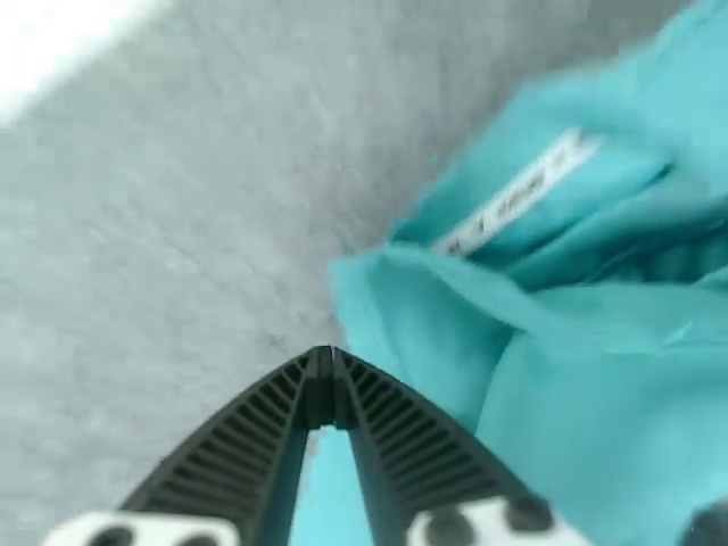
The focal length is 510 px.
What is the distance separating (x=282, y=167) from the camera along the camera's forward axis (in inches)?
9.44

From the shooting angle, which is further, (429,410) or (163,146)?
(163,146)

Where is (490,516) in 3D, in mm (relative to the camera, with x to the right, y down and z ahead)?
(18, 34, 73)

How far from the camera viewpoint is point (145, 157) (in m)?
0.253

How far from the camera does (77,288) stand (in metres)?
0.249

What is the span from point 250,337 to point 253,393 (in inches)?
4.92

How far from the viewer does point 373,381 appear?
0.117 meters

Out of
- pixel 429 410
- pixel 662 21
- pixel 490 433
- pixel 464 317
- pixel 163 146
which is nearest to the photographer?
pixel 429 410

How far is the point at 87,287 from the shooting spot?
24.8cm

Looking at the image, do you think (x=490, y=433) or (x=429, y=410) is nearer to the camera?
(x=429, y=410)

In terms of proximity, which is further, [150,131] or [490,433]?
[150,131]

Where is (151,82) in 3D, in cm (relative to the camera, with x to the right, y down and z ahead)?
(-10.5, -9.6, 25.8)

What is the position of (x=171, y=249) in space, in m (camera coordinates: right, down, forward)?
(-0.090, -0.012, 0.243)

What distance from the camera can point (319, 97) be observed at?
242 millimetres

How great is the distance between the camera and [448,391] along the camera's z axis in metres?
0.195

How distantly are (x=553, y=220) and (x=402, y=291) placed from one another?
0.060 meters

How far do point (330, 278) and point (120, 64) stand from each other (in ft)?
0.520

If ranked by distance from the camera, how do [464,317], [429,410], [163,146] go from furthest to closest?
[163,146], [464,317], [429,410]

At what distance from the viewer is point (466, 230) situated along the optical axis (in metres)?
0.194

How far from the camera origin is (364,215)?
0.754 ft

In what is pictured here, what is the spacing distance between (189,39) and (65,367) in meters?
0.171

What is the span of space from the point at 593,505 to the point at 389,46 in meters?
0.202

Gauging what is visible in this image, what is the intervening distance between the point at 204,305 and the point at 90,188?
3.40 inches
